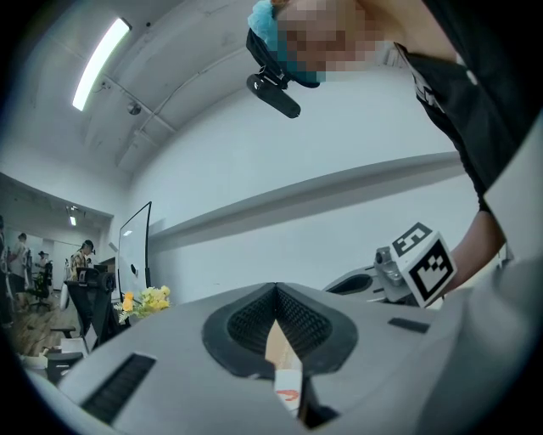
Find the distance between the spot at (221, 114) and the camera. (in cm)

It's about 110.9 centimetres away.

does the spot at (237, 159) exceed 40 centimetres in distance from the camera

yes

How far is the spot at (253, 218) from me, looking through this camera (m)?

Estimated at 0.854 metres.

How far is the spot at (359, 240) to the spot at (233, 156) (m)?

My estimate is 0.986 metres.

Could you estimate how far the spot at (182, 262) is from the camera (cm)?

Close to 99.6 centimetres.

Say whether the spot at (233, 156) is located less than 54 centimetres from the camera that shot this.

no

